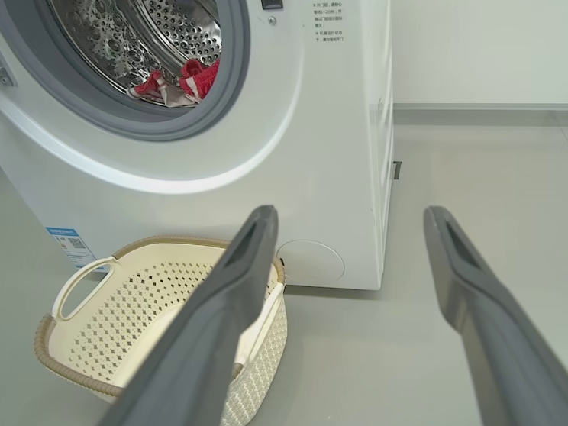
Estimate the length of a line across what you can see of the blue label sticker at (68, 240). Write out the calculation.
True size ≈ 8.2 cm
Endpoints: (58, 227), (86, 263)
Apparent size = √((86 - 58)² + (263 - 227)²) = 46 px
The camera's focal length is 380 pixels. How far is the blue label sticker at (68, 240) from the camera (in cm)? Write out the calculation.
Depth = focal length × true size / apparent size = 380 × 8.2 / 46 = 67.7 cm
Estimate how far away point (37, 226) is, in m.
0.85
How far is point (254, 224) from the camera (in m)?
0.10
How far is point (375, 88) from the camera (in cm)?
44.6
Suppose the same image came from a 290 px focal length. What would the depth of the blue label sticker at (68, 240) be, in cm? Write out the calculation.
Depth = focal length × true size / apparent size = 290 × 8.2 / 46 = 51.7 cm
